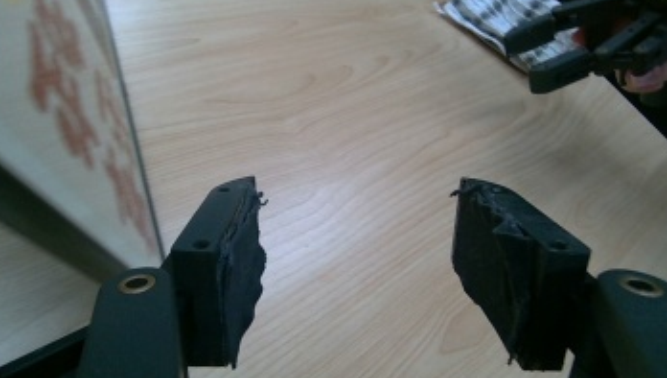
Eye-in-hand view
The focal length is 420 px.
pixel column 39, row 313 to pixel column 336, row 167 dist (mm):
197
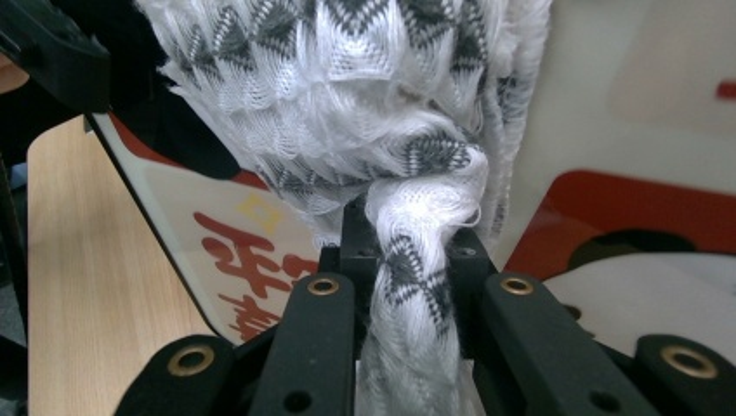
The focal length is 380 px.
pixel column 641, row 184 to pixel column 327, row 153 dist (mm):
70
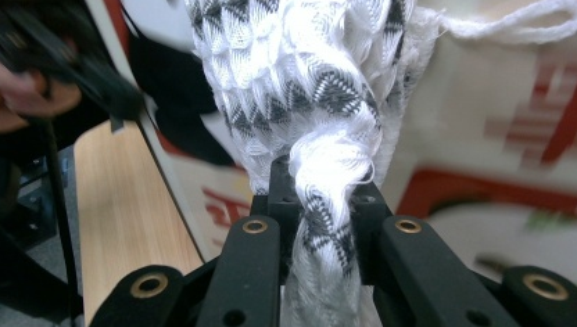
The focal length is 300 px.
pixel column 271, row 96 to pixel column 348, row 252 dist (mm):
43
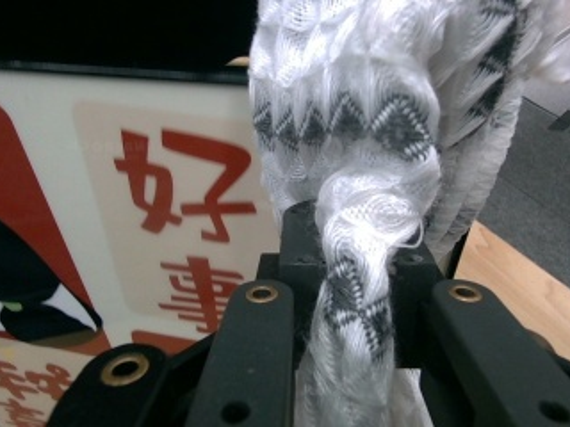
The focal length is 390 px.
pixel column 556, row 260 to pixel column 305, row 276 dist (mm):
1240
